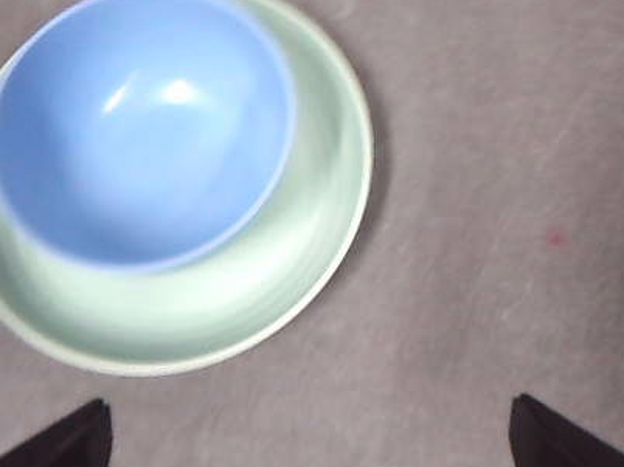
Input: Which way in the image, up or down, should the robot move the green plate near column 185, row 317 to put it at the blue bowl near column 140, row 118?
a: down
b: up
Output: b
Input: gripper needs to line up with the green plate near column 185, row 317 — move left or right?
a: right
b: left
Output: b
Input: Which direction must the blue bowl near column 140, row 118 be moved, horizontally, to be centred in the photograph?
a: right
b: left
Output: a
